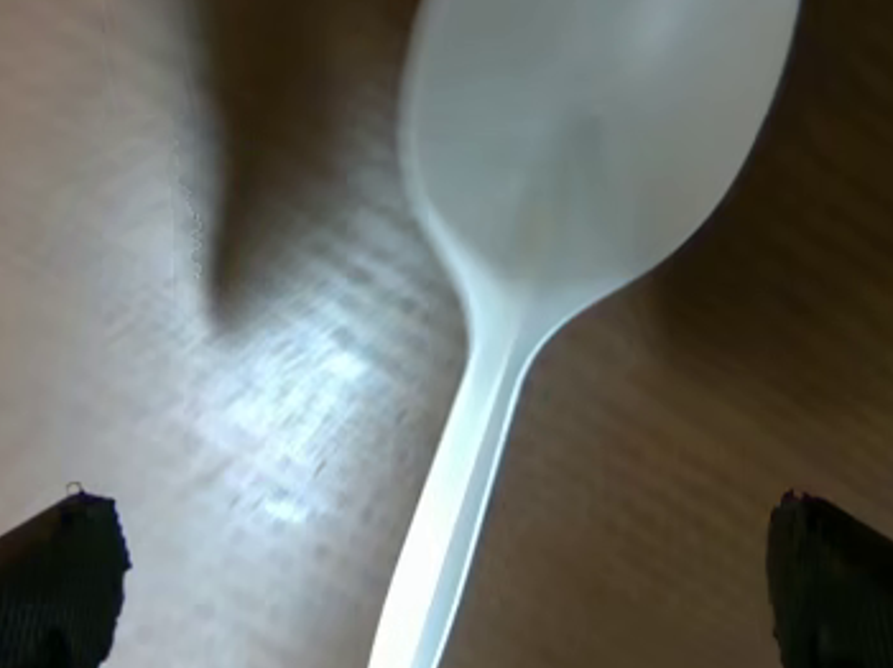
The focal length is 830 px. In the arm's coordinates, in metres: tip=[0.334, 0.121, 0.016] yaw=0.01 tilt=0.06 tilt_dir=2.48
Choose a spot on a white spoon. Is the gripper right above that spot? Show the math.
White spoon: at (608, 16)
Where the gripper would land: (436, 402)
Gap right in the image ≈ 0.020 m
Gap up in the image ≈ 0.055 m
Image right, in the arm's axes = (cos(yaw), sin(yaw)) = (cos(0.01), sin(0.01)) = (1.000, 0.010)
Image up, in the arm's axes = (-sin(yaw), cos(yaw)) = (-0.010, 1.000)
Move = gap right × image right + gap up × image up = 0.020 × (1.000, 0.010) + 0.055 × (-0.010, 1.000) = (0.019, 0.055) m
Goal = tip + move = (0.334, 0.121) + (0.019, 0.055) = (0.353, 0.176) m
Distance to move = √(0.019² + 0.055²) = 0.058 m
Lined up (within 0.02 m)? 0.058 ≥ 0.02, so no
